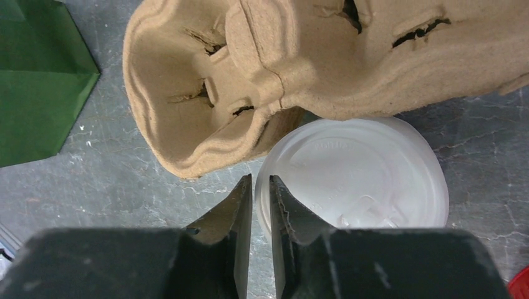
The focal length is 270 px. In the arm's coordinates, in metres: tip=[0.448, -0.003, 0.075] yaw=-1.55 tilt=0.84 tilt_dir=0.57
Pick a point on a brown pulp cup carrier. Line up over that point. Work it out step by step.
Brown pulp cup carrier: at (272, 61)
Spot straight below the gripper: (260, 180)
Error right in the image: about 0.017 m
Error up in the image: about 0.060 m
Image right, in the arm's axes = (cos(yaw), sin(yaw)) = (cos(-1.55), sin(-1.55)) = (0.021, -1.000)
Image up, in the arm's axes = (-sin(yaw), cos(yaw)) = (1.000, 0.021)
Move = error right * image right + error up * image up = 0.017 * (0.021, -1.000) + 0.060 * (1.000, 0.021) = (0.060, -0.016) m
Target = tip + move = (0.448, -0.003) + (0.060, -0.016) = (0.508, -0.019) m
Length of the move = sqrt(0.060^2 + (-0.016)^2) = 0.062 m
Lined up before moving (within 0.02 m)? 0.062 >= 0.02, so no
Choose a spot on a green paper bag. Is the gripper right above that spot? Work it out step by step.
Green paper bag: at (48, 68)
Spot straight below the gripper: (260, 180)
Error right in the image: about -0.263 m
Error up in the image: about 0.073 m
Image right, in the arm's axes = (cos(yaw), sin(yaw)) = (cos(-1.55), sin(-1.55)) = (0.021, -1.000)
Image up, in the arm's axes = (-sin(yaw), cos(yaw)) = (1.000, 0.021)
Move = error right * image right + error up * image up = -0.263 * (0.021, -1.000) + 0.073 * (1.000, 0.021) = (0.067, 0.265) m
Target = tip + move = (0.448, -0.003) + (0.067, 0.265) = (0.515, 0.262) m
Length of the move = sqrt(0.067^2 + 0.265^2) = 0.273 m
Lined up (within 0.02 m)? 0.273 >= 0.02, so no
